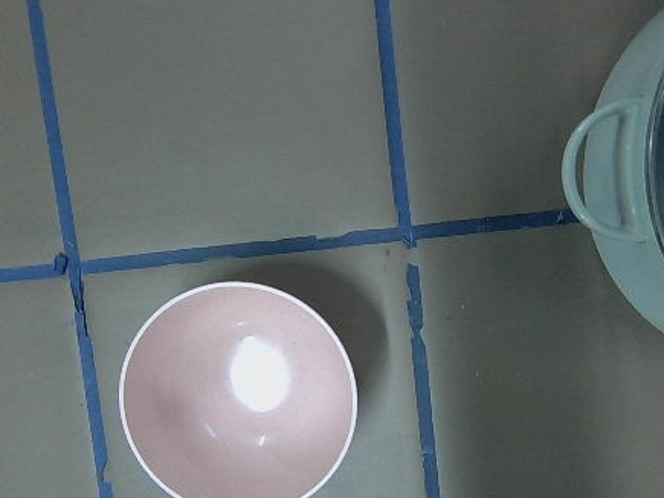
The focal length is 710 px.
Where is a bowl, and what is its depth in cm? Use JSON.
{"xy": [240, 391], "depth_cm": 50.2}
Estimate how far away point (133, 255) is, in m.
0.50
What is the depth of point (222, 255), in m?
0.50
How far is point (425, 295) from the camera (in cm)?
49.1
